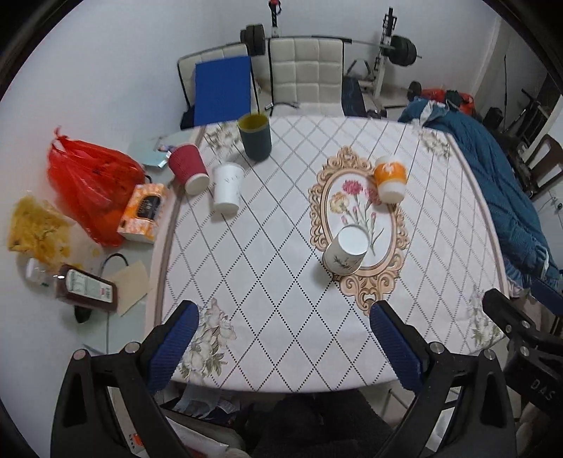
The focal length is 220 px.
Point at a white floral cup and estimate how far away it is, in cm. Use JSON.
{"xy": [346, 251], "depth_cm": 32.3}
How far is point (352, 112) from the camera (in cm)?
145.8
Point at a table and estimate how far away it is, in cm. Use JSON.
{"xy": [282, 317], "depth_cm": 37.2}
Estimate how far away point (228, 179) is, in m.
0.424
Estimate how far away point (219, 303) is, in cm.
38.7
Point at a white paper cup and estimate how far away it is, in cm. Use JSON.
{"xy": [228, 187], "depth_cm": 42.2}
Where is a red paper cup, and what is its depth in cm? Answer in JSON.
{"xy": [187, 168], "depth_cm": 44.7}
